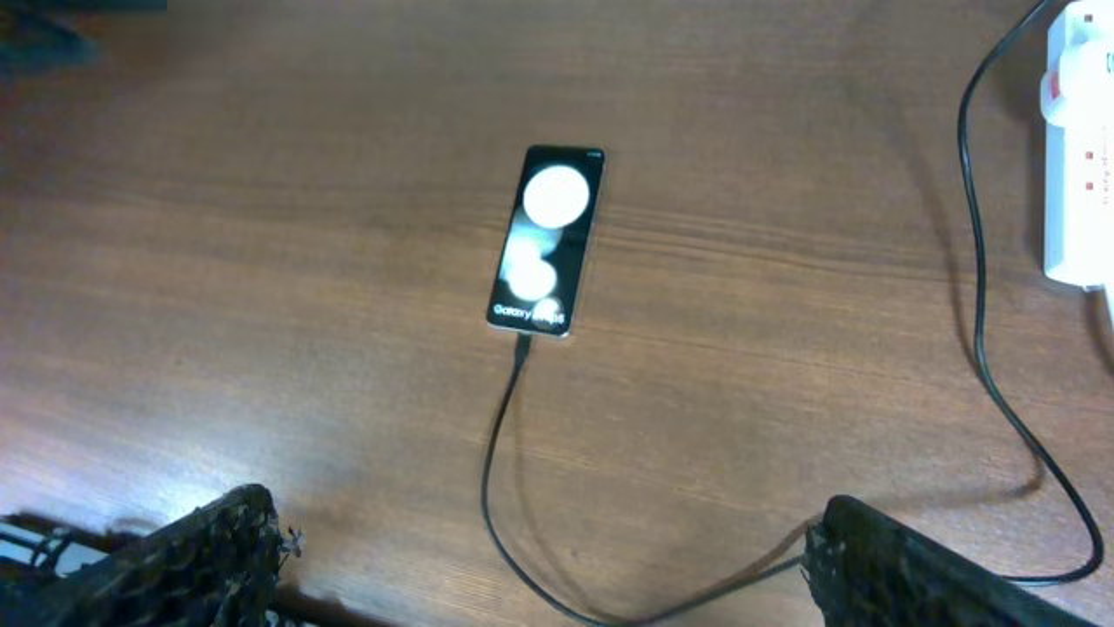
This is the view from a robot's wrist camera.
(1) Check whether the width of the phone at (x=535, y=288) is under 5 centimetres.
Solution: Nope.
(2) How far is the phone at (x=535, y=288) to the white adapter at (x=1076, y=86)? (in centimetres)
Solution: About 39.0 centimetres.
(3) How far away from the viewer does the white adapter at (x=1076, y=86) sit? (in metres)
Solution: About 0.364 metres.
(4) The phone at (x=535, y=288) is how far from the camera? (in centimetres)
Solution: About 46.7 centimetres.
